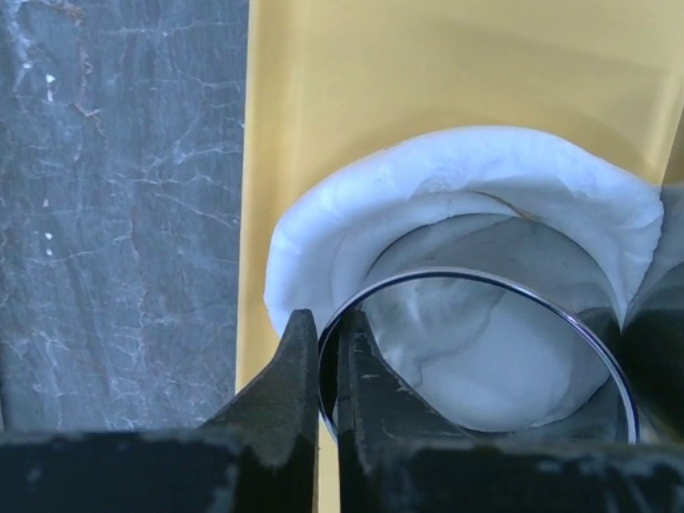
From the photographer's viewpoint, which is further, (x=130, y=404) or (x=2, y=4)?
(x=130, y=404)

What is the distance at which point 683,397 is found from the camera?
105 millimetres

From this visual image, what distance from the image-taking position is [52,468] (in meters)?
0.033

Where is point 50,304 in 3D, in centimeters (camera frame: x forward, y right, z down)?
(23.2, -11.8, 1.9)

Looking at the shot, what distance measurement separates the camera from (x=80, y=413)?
0.255 metres

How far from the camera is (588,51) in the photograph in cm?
12.1

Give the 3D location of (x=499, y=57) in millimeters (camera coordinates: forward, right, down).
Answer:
(129, 35, -45)

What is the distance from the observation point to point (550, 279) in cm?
12.1

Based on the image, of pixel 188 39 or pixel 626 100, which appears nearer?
pixel 626 100

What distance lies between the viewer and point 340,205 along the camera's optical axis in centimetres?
12.4

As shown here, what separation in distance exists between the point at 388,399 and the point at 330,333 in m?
0.040

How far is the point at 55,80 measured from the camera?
184 mm

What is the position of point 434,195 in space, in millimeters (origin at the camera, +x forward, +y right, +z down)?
(128, 20, -14)

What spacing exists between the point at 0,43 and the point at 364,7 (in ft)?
0.423

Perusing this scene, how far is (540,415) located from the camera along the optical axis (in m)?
0.136

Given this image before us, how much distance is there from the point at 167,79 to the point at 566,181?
115 millimetres

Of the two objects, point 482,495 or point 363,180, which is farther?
point 363,180

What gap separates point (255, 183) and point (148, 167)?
0.136ft

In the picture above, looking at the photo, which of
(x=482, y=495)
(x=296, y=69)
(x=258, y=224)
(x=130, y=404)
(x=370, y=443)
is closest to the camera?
(x=482, y=495)

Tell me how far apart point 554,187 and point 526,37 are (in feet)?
0.113

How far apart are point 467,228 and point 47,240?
164 millimetres

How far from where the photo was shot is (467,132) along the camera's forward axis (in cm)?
11.9

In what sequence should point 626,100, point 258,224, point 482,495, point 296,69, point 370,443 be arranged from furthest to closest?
1. point 258,224
2. point 296,69
3. point 626,100
4. point 370,443
5. point 482,495
